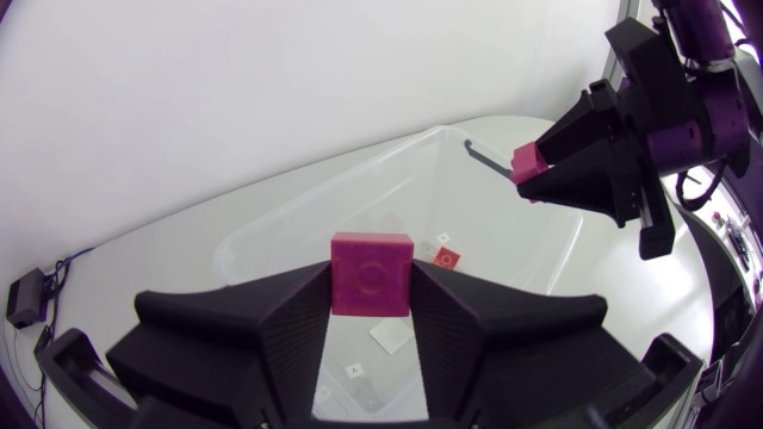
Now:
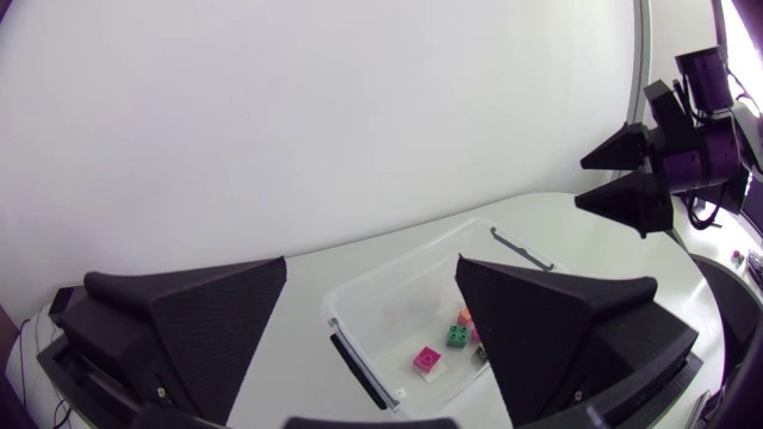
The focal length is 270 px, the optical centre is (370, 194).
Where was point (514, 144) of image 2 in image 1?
[484, 58]
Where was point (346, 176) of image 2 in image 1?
[275, 89]
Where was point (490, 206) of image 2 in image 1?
[456, 127]
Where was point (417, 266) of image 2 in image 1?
[360, 193]
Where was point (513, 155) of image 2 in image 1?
[482, 70]
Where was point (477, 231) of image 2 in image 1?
[446, 144]
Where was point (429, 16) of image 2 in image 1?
out of view
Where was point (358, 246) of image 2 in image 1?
[296, 175]
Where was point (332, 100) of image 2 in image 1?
out of view
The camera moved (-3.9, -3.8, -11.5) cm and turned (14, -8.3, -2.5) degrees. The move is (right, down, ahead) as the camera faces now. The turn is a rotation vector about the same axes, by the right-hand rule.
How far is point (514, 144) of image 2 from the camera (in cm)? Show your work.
In image 1: (484, 58)
Lens distortion: too large to triangulate
Depth by eye ≈ 70.7 cm
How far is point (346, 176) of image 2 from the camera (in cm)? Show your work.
In image 1: (275, 89)
Lens distortion: too large to triangulate
Depth by eye ≈ 57.2 cm
